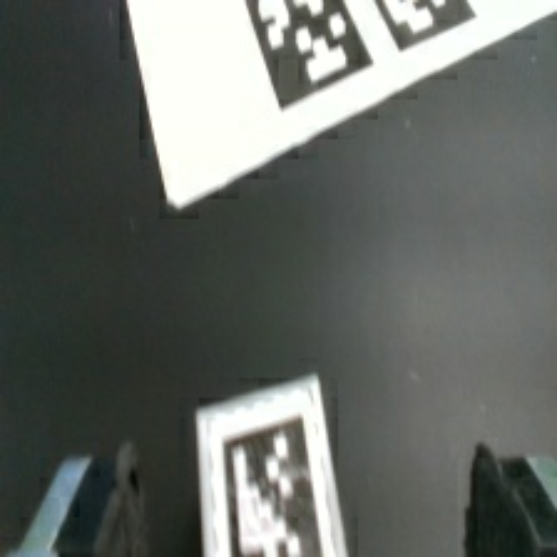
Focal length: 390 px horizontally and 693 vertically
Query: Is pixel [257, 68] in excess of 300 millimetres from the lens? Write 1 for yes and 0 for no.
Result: 0
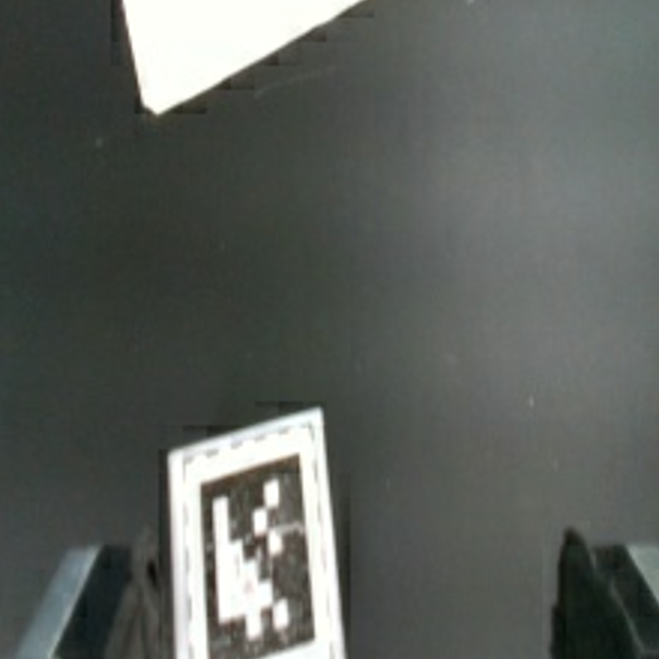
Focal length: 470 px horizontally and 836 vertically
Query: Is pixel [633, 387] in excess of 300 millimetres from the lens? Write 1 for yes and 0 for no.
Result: 0
